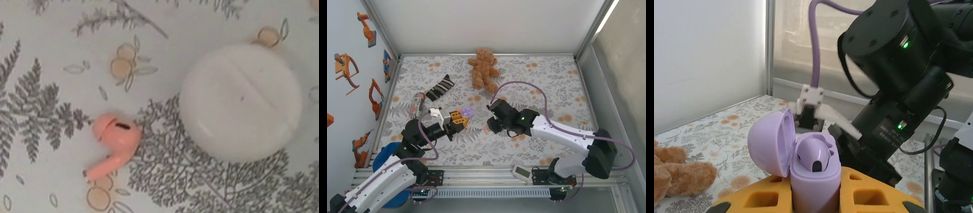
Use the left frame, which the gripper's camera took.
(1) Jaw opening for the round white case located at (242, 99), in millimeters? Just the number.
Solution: 49
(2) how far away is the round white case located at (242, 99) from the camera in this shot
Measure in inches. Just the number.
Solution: 8.3
